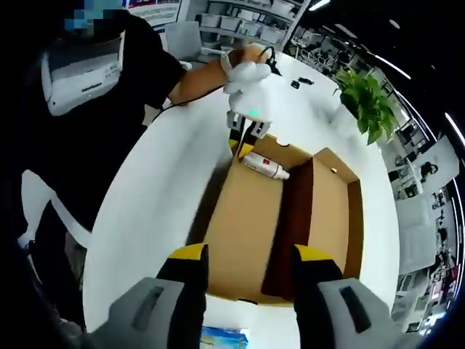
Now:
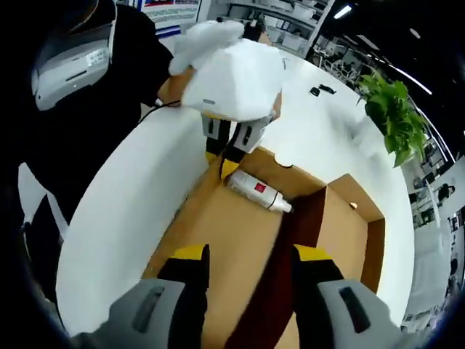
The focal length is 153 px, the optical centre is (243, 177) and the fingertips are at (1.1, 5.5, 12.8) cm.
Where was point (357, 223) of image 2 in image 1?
[339, 184]
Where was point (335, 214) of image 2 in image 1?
[321, 178]
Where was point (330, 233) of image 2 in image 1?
[320, 193]
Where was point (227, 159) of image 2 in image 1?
[246, 144]
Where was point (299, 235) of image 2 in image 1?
[297, 197]
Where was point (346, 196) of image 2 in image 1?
[327, 164]
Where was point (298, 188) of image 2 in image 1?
[293, 160]
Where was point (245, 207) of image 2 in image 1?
[255, 178]
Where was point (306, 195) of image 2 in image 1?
[299, 165]
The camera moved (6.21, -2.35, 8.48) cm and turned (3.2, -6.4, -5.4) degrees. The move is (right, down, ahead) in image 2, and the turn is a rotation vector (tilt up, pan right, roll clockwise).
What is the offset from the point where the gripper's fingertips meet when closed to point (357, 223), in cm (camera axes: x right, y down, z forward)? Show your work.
Match in image 1: (339, 184)
Lens distortion: too large to triangulate
Estimated depth ≈ 20.1 cm
Right of the camera ≈ 19.6 cm
Down from the camera ≈ 7.9 cm
Offset = (right, down, depth) − fingertips = (19.6, 7.9, 20.1) − (1.1, 5.5, 12.8) = (18.5, 2.4, 7.3) cm
Between the fingers? no
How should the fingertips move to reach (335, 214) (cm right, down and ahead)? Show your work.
Match in image 1: (321, 178)
Lens distortion: too large to triangulate
Estimated depth ≈ 18.4 cm
Right of the camera ≈ 12.9 cm
Down from the camera ≈ 5.3 cm
Offset = (right, down, depth) − fingertips = (12.9, 5.3, 18.4) − (1.1, 5.5, 12.8) = (11.8, -0.2, 5.6) cm
Between the fingers? no
